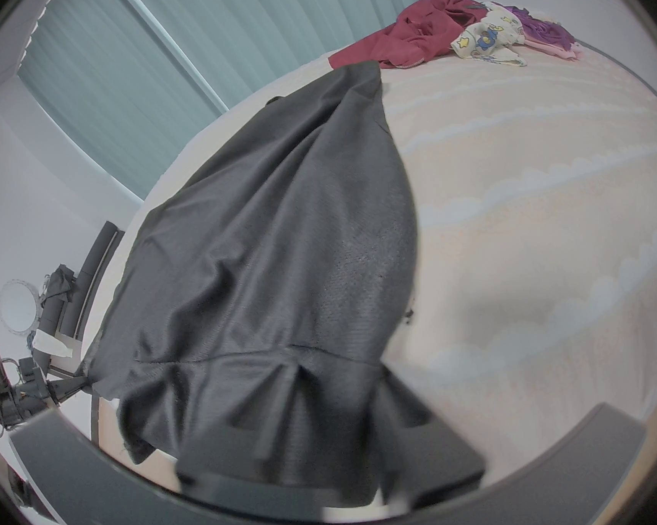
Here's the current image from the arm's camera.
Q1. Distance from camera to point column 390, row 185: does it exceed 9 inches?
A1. No

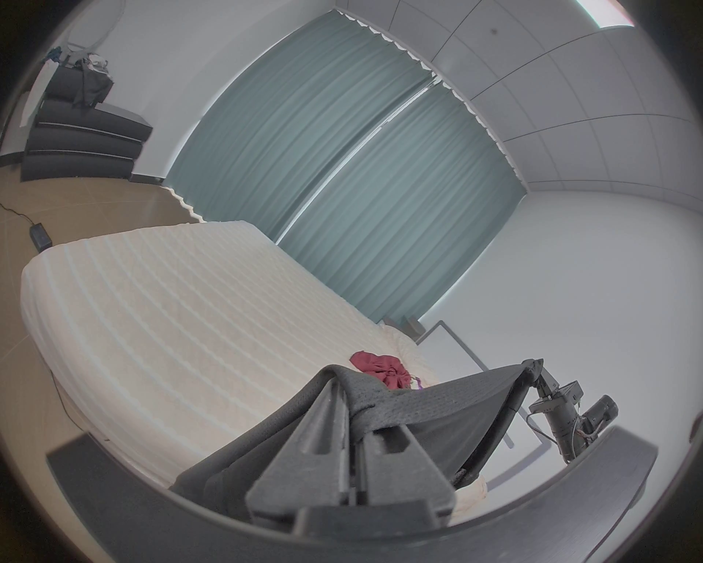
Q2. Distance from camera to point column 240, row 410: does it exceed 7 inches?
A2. Yes

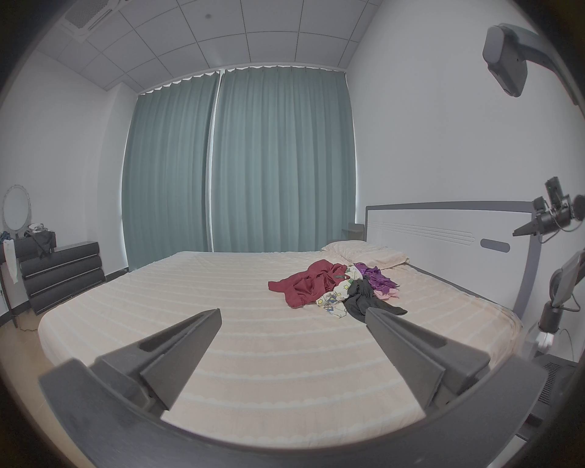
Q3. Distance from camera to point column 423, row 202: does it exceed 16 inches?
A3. Yes

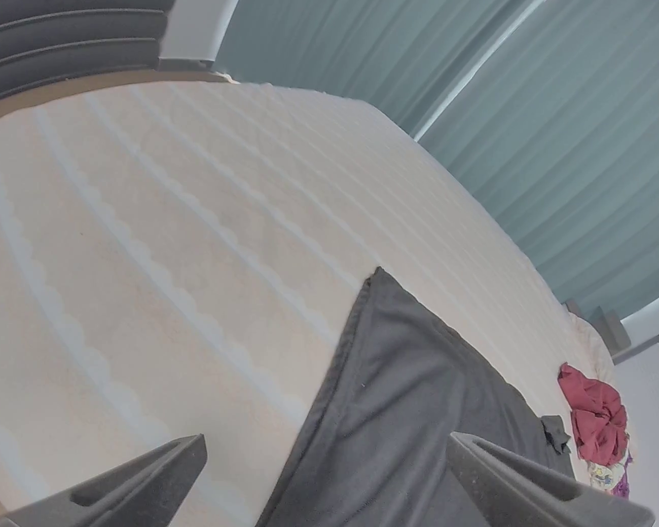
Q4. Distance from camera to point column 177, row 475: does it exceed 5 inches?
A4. No

